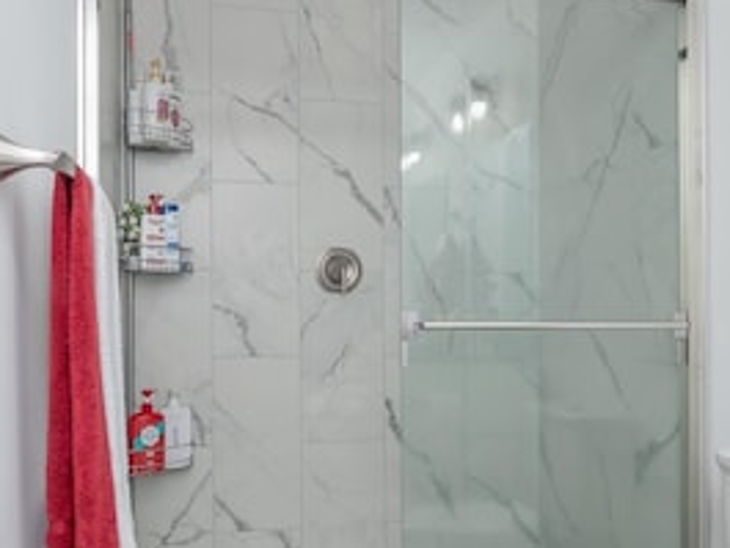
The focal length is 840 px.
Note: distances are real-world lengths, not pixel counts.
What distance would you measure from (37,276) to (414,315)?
97 centimetres

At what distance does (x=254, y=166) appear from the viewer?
2.96m

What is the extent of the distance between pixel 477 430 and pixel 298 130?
1367 millimetres

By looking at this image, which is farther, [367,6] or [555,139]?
[367,6]

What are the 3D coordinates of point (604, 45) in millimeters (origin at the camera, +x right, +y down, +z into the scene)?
(647, -609, 2235)

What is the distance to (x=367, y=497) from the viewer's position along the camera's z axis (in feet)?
9.82

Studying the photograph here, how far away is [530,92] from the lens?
2177mm

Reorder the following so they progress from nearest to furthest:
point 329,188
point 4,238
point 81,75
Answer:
1. point 4,238
2. point 81,75
3. point 329,188

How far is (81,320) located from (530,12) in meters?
1.51

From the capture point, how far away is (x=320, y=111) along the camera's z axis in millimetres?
3029

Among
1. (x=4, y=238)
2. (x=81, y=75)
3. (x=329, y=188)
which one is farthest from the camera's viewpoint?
(x=329, y=188)

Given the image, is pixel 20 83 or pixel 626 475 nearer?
pixel 20 83

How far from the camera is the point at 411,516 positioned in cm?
211

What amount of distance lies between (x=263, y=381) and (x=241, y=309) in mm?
260

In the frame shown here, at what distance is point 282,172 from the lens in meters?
2.98

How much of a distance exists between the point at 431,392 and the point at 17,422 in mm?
1125

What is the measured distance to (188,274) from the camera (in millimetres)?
2900

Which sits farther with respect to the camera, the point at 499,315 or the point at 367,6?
the point at 367,6

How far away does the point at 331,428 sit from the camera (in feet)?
9.80

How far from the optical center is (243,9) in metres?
2.99

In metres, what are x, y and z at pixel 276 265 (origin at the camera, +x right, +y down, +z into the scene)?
(-0.30, -0.02, 2.98)

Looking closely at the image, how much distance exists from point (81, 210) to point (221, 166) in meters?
1.78

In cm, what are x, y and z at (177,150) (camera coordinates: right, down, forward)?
(-60, -40, 284)
